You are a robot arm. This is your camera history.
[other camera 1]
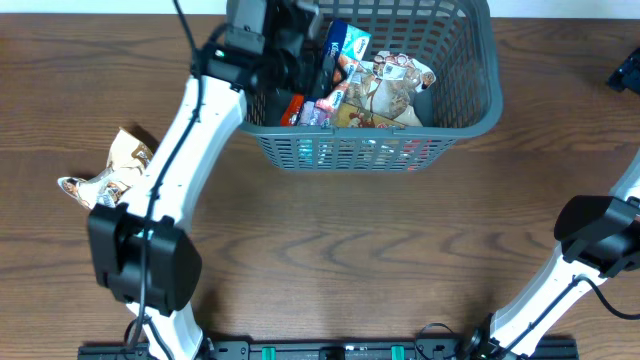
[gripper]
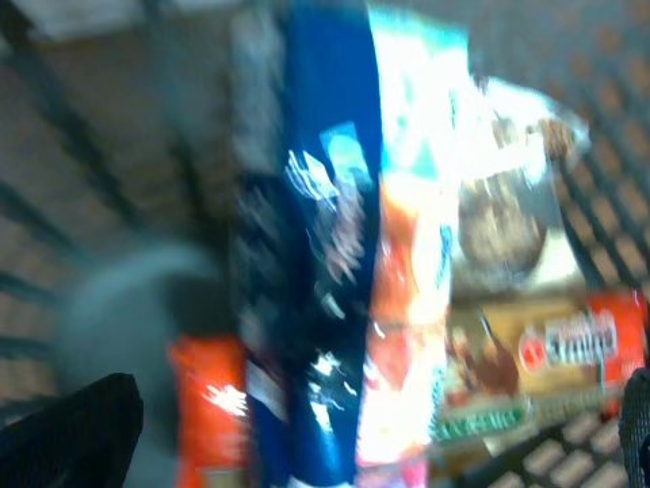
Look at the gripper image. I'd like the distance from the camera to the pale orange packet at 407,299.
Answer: 14.9 centimeters.
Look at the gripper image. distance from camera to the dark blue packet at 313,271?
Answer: 14.0 centimeters.
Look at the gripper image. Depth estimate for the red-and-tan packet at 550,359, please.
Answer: 23.9 centimeters.
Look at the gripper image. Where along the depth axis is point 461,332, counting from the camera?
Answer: 22.9 centimeters.
